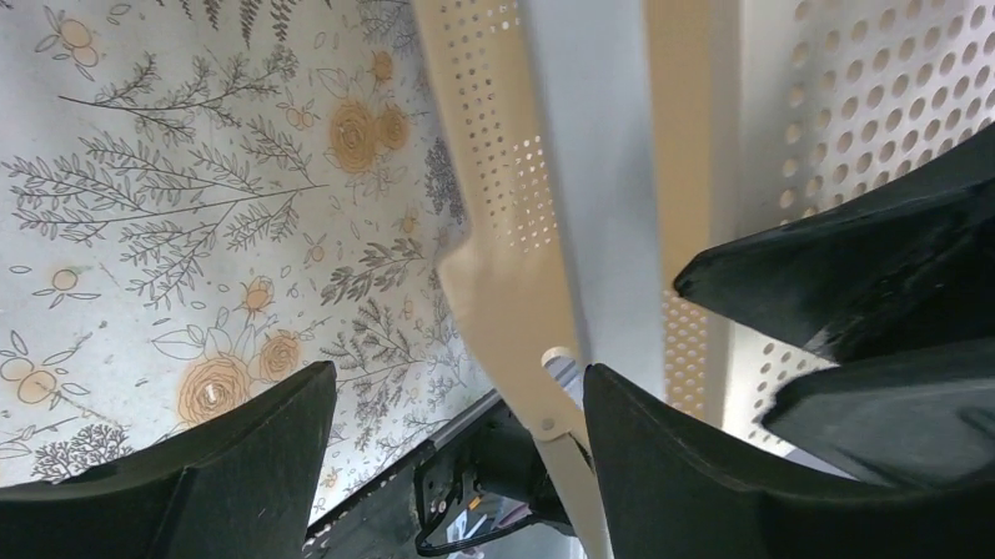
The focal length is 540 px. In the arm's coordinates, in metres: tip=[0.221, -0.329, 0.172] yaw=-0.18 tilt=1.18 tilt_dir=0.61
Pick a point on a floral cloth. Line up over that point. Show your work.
Floral cloth: at (199, 202)
Where the gripper would land: (460, 372)
Gap right in the picture ≈ 0.034 m (measured parallel to the ground, though from here the point appears left of the landing spot)
Gap up in the picture ≈ 0.050 m
Picture right, in the arm's axes = (cos(yaw), sin(yaw)) = (cos(-0.18), sin(-0.18)) = (0.984, -0.179)
Picture up, in the arm's axes = (-sin(yaw), cos(yaw)) = (0.179, 0.984)
Move = gap right × picture right + gap up × picture up = 0.034 × (0.984, -0.179) + 0.050 × (0.179, 0.984) = (0.042, 0.043) m
Goal = tip + move = (0.221, -0.329) + (0.042, 0.043) = (0.263, -0.286) m
Length of the move = √(0.042² + 0.043²) = 0.060 m
Lined up before the move (within 0.02 m)? 0.060 ≥ 0.02, so no
